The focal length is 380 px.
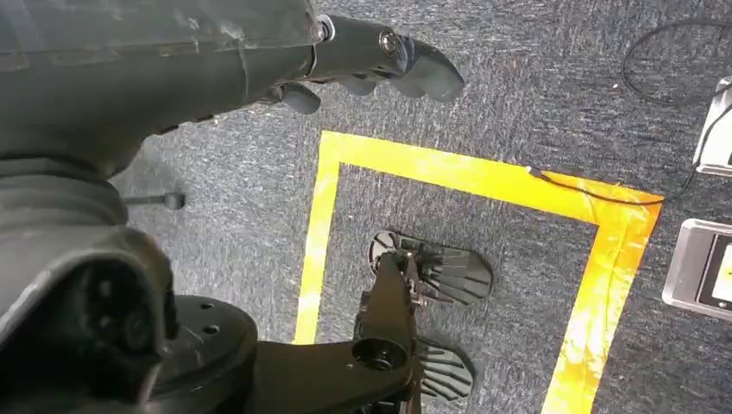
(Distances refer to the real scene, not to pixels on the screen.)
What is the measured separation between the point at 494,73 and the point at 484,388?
0.530 m

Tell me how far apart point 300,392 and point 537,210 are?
465 mm

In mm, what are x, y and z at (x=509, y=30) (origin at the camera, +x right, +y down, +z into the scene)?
(223, -275, 573)

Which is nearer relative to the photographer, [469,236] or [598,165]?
[598,165]

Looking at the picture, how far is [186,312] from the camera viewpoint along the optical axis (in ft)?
0.792

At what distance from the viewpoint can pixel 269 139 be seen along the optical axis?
0.908m

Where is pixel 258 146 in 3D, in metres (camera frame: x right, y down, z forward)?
(-0.265, -0.157, 0.936)

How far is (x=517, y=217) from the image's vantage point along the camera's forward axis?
1.940ft

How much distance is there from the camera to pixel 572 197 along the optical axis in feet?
1.782

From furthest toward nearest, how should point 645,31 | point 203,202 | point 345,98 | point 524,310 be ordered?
point 203,202 > point 345,98 > point 524,310 > point 645,31

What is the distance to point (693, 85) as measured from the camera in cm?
46.1

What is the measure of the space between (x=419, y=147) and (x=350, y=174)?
0.166 m

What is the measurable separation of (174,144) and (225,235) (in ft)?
1.187

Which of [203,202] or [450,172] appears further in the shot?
[203,202]

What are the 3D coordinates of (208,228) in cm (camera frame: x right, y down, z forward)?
(-45.8, 5.9, 109.9)

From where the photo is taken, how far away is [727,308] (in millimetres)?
458

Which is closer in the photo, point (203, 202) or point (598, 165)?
point (598, 165)

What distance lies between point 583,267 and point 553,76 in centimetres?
28.3

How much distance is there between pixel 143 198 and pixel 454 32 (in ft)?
3.851

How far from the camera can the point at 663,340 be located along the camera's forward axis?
0.496 meters

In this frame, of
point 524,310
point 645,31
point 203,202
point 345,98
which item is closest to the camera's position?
point 645,31

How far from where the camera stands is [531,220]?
0.579 m

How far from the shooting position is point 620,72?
50.0cm
